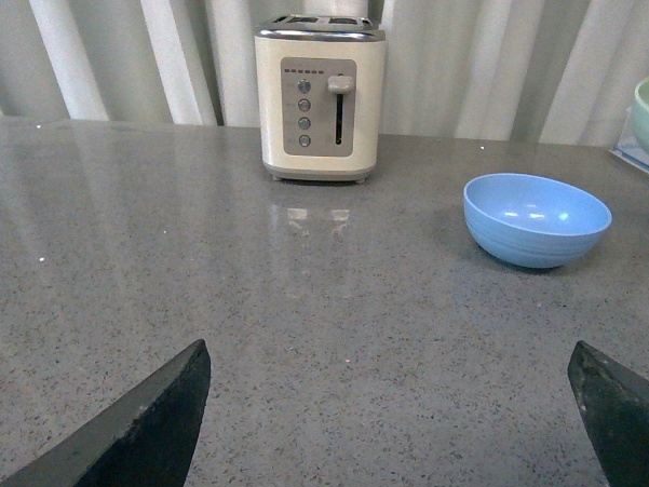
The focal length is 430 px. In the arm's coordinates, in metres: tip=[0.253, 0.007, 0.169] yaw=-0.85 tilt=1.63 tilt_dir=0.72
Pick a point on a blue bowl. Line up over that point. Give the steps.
Blue bowl: at (538, 217)
Going straight down, the gripper lands: below the image
Error right in the image ~ 0.200 m
Error up in the image ~ 0.346 m
Image right, in the arm's axes = (cos(yaw), sin(yaw)) = (cos(-0.85), sin(-0.85)) = (0.660, -0.751)
Image up, in the arm's axes = (-sin(yaw), cos(yaw)) = (0.751, 0.660)
Move = error right * image right + error up * image up = 0.200 * (0.660, -0.751) + 0.346 * (0.751, 0.660) = (0.392, 0.078) m
Goal = tip + move = (0.253, 0.007) + (0.392, 0.078) = (0.645, 0.085) m
Distance to move = sqrt(0.392**2 + 0.078**2) = 0.400 m
Lined up to begin with (within 0.02 m)? 0.400 >= 0.02, so no
